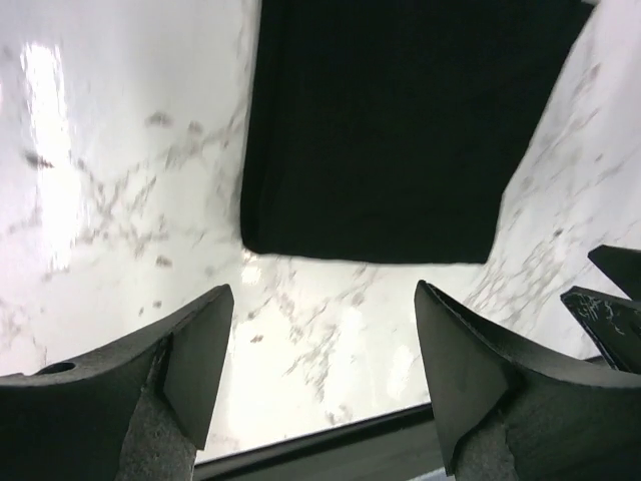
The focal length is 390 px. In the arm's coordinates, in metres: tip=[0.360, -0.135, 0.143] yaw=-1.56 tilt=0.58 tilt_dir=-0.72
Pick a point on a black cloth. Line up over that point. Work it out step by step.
Black cloth: at (397, 109)
Where the gripper would land: (243, 190)
Error right in the picture: about 0.109 m
Error up in the picture: about 0.046 m
Picture right, in the arm's axes = (cos(yaw), sin(yaw)) = (cos(-1.56), sin(-1.56)) = (0.011, -1.000)
Picture up, in the arm's axes = (-sin(yaw), cos(yaw)) = (1.000, 0.011)
Move = error right * picture right + error up * picture up = 0.109 * (0.011, -1.000) + 0.046 * (1.000, 0.011) = (0.047, -0.108) m
Target = tip + move = (0.360, -0.135) + (0.047, -0.108) = (0.407, -0.243) m
Distance to move = sqrt(0.047^2 + (-0.108)^2) = 0.118 m
Lined up already (within 0.02 m)? 0.118 >= 0.02, so no
